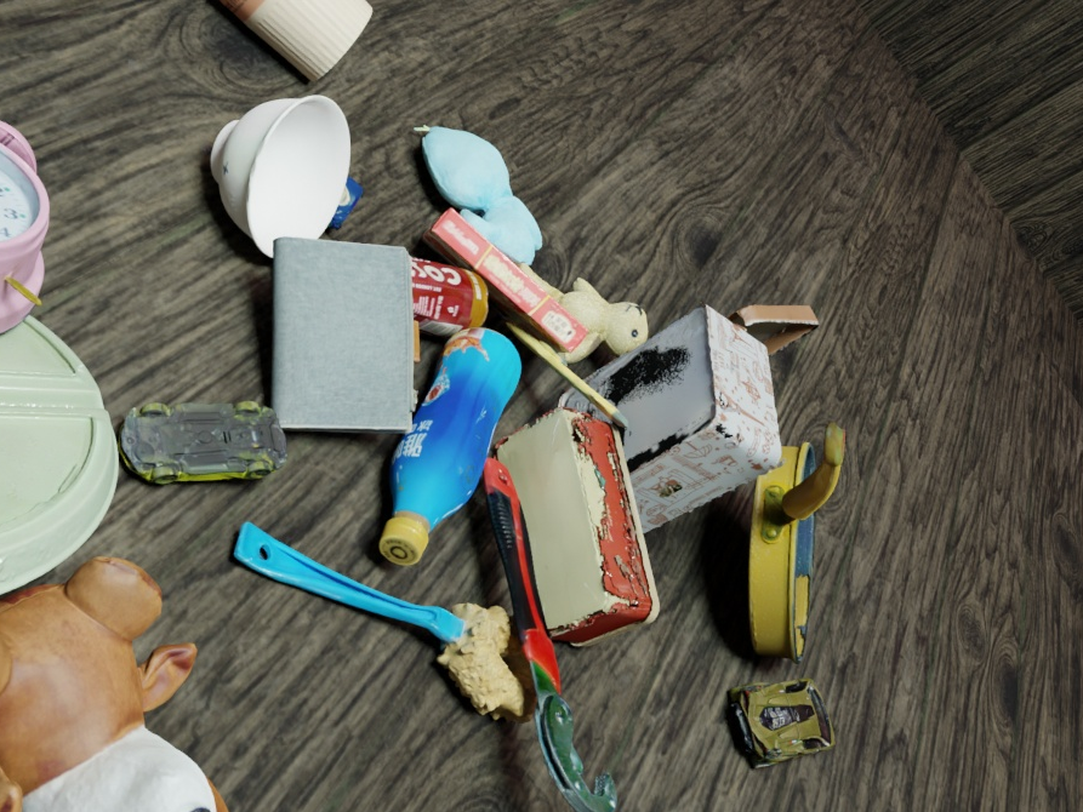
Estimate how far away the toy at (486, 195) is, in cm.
99.1
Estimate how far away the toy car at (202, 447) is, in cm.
68.5
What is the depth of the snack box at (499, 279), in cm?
92.9
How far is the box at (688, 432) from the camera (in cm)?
96.0
